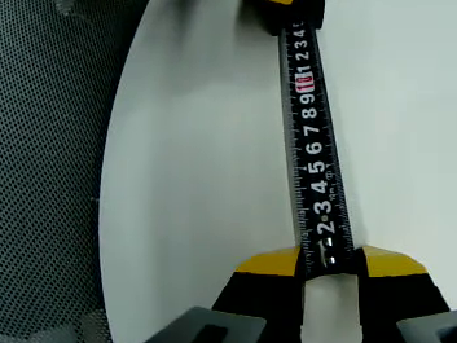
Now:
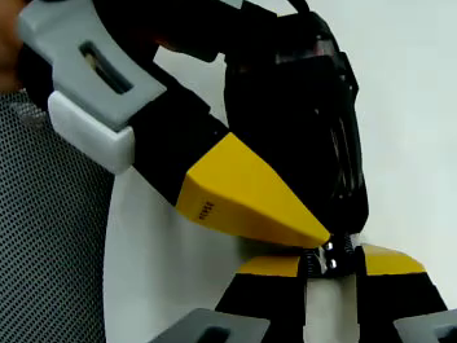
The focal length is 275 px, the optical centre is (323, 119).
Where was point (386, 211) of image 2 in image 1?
[344, 22]
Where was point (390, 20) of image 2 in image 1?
out of view
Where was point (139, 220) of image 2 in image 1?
[158, 48]
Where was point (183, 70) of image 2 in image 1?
out of view
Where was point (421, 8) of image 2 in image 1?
out of view
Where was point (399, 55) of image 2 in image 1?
out of view
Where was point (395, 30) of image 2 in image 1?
out of view
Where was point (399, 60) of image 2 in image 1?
out of view
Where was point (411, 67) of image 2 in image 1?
out of view
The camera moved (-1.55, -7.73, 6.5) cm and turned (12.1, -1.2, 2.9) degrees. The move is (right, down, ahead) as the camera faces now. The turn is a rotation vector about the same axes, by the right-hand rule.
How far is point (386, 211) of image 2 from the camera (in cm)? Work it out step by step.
Same point in image 1: (344, 22)
Lens distortion: too large to triangulate
Depth by eye ≈ 13.5 cm
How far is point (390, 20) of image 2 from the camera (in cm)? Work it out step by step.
Same point in image 1: out of view, so can't triangulate
Depth by eye ≈ 23.2 cm
